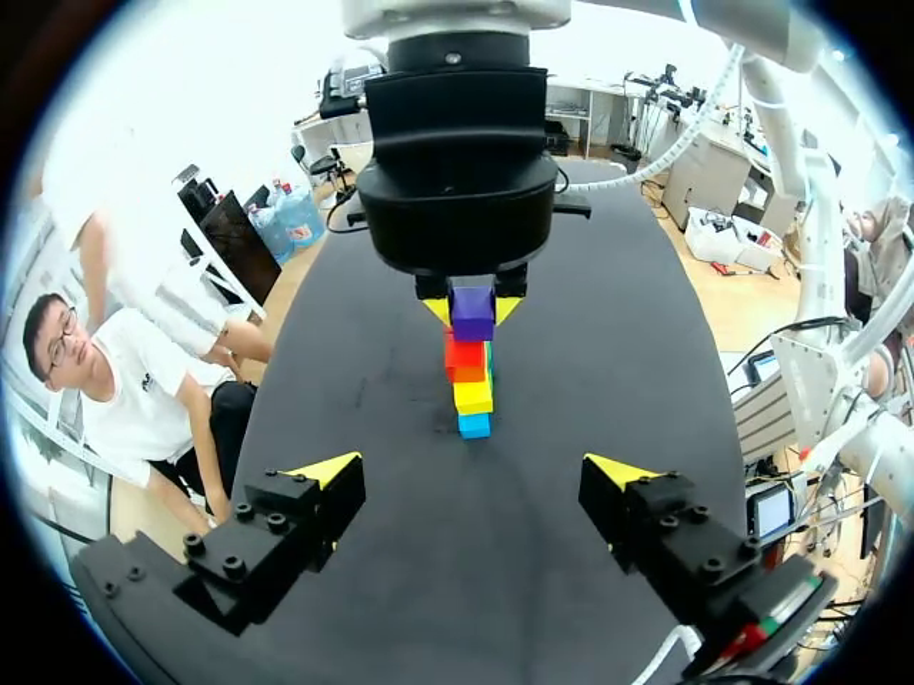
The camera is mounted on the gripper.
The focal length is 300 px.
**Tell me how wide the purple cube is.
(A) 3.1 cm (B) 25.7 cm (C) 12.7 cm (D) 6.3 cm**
A

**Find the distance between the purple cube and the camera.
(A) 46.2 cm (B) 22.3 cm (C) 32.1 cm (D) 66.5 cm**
B

